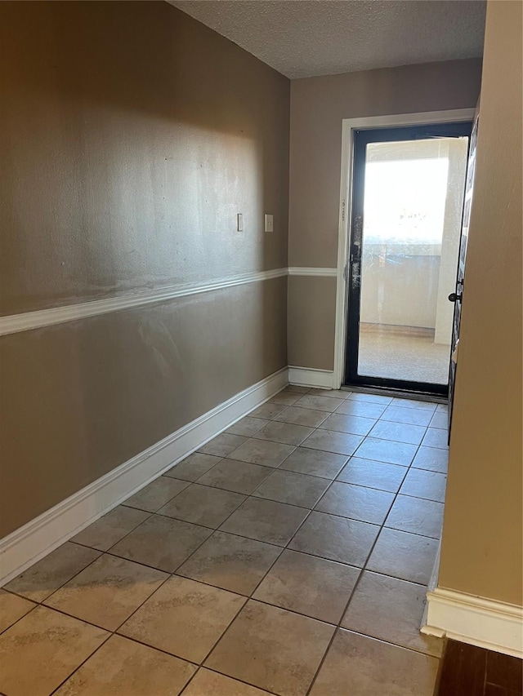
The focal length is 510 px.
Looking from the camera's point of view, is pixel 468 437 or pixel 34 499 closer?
pixel 468 437

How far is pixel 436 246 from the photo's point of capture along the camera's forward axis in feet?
12.1

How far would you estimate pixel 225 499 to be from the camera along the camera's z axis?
239cm

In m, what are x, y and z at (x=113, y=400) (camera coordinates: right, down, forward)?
(-0.66, 0.23, 2.30)

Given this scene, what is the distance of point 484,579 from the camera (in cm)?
153

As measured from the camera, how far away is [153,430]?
260 centimetres

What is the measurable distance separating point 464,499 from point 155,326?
1620 mm

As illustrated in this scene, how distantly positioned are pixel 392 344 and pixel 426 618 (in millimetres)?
2577

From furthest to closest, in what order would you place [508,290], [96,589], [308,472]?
[308,472], [96,589], [508,290]

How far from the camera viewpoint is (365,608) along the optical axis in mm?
1718

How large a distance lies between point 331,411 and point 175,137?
2.01 m

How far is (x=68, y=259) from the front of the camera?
1.99m

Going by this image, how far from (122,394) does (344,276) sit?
213 centimetres

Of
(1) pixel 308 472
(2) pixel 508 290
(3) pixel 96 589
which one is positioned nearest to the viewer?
(2) pixel 508 290

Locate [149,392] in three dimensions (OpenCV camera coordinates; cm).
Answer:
(-56, 22, 254)

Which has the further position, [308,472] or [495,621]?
[308,472]

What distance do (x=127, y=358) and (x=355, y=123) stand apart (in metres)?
2.41

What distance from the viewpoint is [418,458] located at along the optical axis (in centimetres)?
282

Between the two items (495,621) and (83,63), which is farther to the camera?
(83,63)

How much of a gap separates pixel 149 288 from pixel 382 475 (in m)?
1.50

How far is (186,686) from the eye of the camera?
1.42 metres

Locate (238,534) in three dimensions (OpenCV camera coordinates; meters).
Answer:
(-0.10, 0.77, 2.12)

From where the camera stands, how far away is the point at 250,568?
6.27ft
